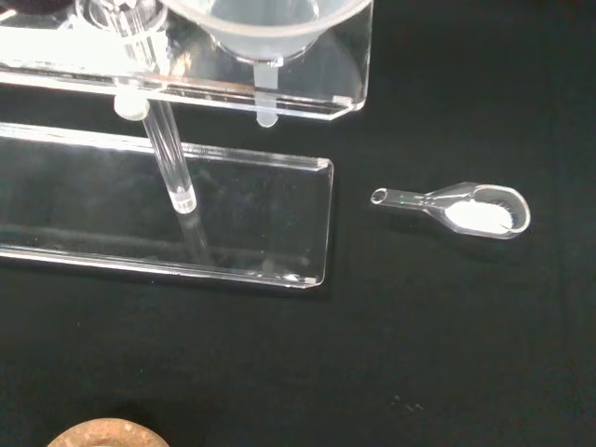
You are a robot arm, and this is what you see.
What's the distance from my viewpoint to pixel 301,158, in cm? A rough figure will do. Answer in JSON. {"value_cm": 41}
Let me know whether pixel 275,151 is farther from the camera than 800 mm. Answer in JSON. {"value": false}
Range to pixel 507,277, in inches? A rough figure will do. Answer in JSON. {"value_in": 15}
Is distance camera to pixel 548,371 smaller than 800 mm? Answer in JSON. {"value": true}
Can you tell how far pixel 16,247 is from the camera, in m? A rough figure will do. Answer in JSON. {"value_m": 0.37}
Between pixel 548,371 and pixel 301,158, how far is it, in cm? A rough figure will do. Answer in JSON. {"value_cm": 21}
